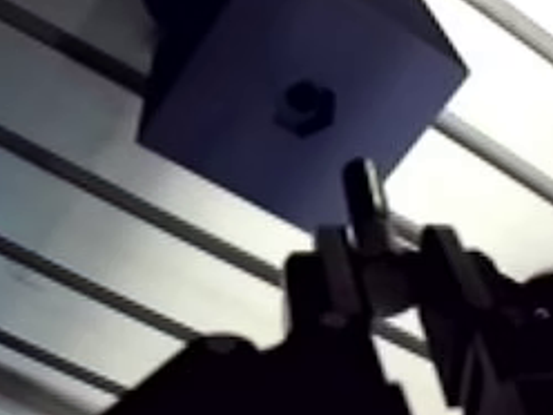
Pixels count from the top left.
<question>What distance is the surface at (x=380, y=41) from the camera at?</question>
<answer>I'd say 0.247 m.</answer>
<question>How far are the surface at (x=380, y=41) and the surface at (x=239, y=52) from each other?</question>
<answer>Around 0.041 m.</answer>
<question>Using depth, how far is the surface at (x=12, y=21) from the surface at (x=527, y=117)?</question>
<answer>I get 0.210 m.</answer>
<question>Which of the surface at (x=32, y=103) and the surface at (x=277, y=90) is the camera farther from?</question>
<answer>Farther: the surface at (x=32, y=103)</answer>
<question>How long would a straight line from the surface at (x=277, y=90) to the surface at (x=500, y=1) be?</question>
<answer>Estimated: 0.121 m.</answer>
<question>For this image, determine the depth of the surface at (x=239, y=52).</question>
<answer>Maybe 0.246 m.</answer>
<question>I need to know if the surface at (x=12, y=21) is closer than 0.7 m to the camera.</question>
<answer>Yes</answer>
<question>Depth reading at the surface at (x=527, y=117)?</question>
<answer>Its depth is about 0.343 m.</answer>
